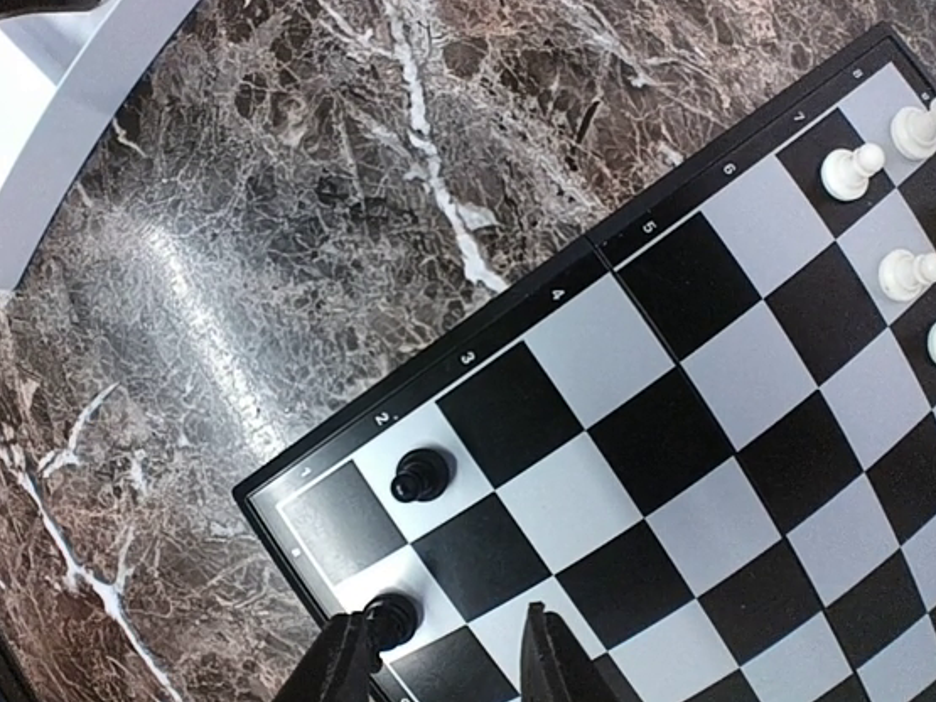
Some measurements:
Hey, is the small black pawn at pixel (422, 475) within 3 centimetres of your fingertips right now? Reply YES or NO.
NO.
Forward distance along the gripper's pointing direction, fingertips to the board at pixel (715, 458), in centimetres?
The board at pixel (715, 458): 6 centimetres.
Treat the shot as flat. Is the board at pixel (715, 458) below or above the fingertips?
The board at pixel (715, 458) appears above the fingertips in the shot.
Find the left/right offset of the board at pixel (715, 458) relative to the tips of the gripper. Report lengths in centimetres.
Probably 8 centimetres to the right.
